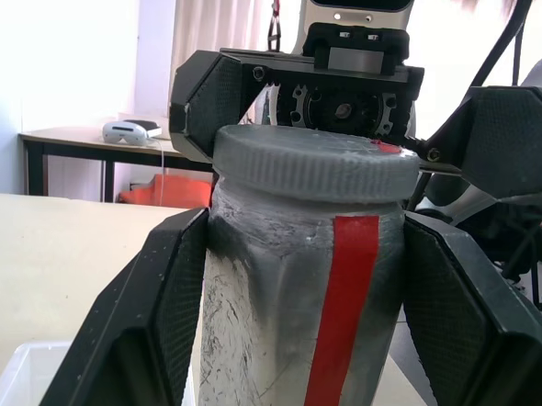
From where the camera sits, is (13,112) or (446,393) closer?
(446,393)

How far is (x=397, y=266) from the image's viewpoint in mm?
83

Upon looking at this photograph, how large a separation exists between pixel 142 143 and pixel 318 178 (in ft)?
3.461

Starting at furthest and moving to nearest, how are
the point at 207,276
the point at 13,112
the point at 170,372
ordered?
the point at 13,112 > the point at 207,276 > the point at 170,372

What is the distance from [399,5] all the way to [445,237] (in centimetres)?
10.9

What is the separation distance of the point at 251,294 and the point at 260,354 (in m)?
0.015

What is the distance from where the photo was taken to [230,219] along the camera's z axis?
0.084 m

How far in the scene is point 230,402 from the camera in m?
0.097

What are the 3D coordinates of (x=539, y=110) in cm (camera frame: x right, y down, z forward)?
(5.7, -2.0, 7.5)

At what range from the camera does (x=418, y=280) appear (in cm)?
8.1

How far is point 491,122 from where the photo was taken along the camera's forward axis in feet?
0.307

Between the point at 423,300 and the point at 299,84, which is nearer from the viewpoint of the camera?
the point at 423,300

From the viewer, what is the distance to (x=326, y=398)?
8.6cm

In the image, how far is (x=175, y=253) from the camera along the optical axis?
0.250ft

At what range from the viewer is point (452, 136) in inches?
4.79

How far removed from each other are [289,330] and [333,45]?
97mm

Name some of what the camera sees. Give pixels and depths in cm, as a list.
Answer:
- jar (292, 325): 7.8 cm

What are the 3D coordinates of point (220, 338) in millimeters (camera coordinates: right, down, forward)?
(-14, 37, 98)
